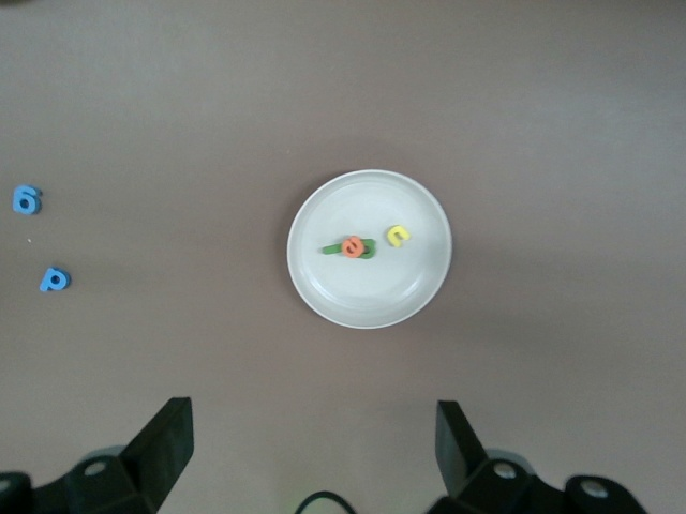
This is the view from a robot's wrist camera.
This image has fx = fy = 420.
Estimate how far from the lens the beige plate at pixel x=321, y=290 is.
52.9 cm

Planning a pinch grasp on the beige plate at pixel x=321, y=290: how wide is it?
20.3 cm

